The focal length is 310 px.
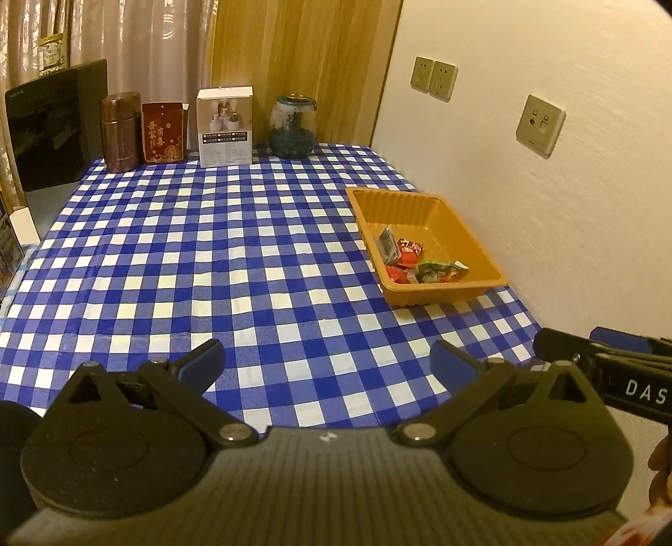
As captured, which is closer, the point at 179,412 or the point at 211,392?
the point at 179,412

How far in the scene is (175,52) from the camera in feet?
3.813

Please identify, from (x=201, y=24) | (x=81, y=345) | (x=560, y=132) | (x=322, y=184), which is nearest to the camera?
(x=81, y=345)

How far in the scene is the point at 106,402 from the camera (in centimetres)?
5.9

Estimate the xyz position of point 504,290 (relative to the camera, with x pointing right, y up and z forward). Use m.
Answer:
(0.323, -0.046, 0.506)

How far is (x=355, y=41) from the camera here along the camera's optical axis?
717 mm

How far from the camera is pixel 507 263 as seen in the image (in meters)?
0.519

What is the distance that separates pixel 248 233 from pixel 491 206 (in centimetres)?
46.0

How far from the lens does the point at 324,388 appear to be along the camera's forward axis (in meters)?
0.330

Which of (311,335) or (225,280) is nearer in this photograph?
(311,335)

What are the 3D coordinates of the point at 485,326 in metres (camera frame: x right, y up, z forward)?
(0.245, -0.094, 0.435)

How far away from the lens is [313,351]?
0.367 meters

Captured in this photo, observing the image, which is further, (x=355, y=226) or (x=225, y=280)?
(x=355, y=226)

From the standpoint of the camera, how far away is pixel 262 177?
0.699m

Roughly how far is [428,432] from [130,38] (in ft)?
5.934

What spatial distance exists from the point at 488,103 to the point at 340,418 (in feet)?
1.971

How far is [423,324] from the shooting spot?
424mm

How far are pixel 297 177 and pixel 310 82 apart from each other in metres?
0.311

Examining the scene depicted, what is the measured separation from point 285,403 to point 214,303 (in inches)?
6.79

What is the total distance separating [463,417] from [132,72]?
1.807 metres

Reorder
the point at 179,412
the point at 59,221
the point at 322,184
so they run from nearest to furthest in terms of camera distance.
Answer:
1. the point at 179,412
2. the point at 59,221
3. the point at 322,184

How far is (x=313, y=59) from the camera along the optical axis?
72.7 centimetres

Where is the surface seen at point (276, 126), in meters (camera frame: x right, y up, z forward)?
(-0.128, 0.351, 0.733)
